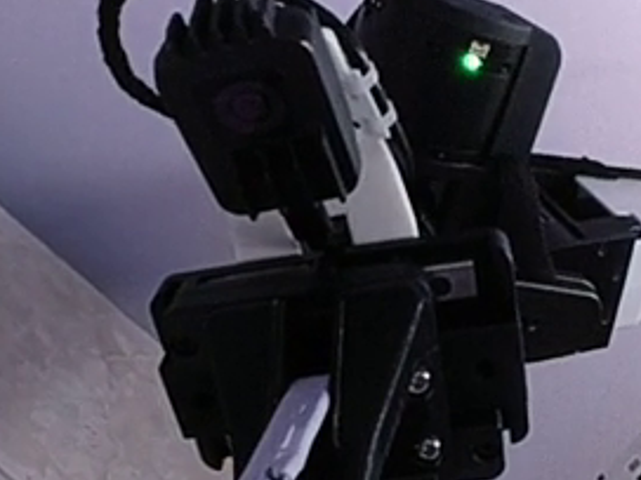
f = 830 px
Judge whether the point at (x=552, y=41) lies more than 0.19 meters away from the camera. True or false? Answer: true
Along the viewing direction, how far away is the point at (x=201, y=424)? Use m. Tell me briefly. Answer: Around 0.23 meters.
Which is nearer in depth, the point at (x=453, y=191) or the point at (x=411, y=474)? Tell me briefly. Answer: The point at (x=411, y=474) is closer to the camera.
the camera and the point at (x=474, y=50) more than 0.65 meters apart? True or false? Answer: false
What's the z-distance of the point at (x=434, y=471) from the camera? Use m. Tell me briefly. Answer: Its depth is about 0.21 meters.
